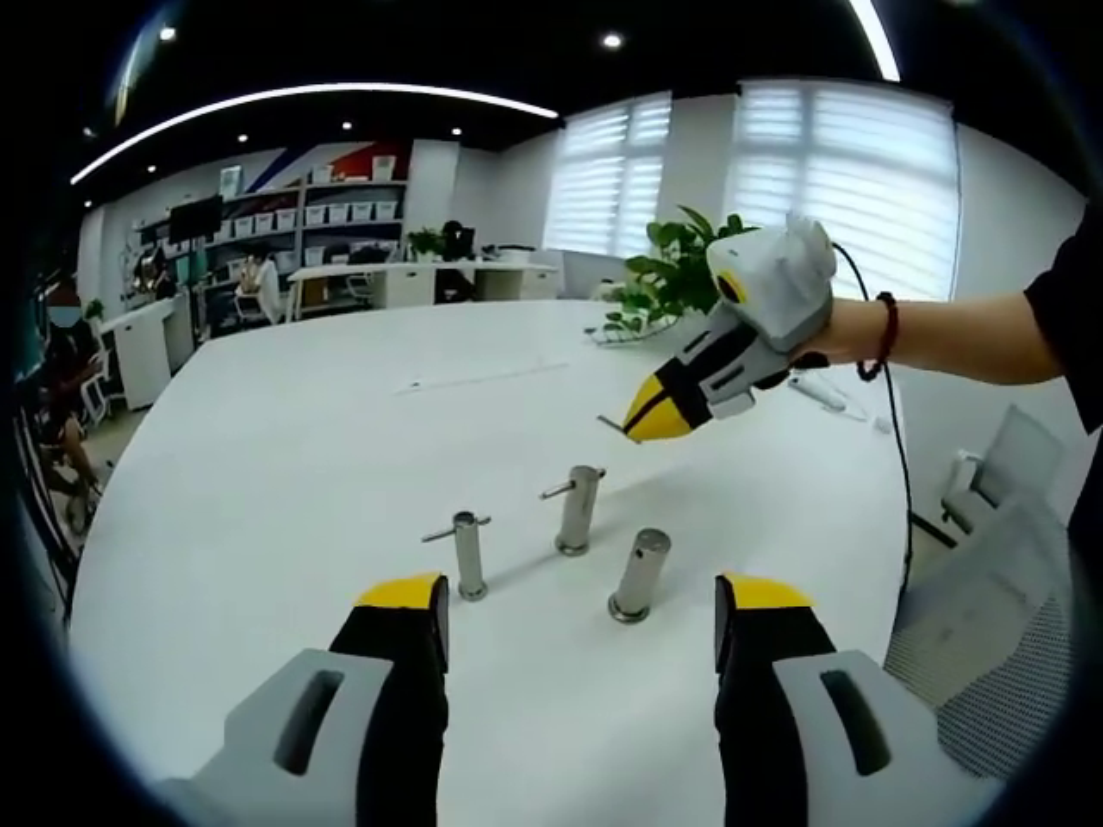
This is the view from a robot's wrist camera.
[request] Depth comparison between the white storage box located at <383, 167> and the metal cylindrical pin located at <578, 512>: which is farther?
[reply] The white storage box
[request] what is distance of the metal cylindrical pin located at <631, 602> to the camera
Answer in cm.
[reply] Roughly 20 centimeters
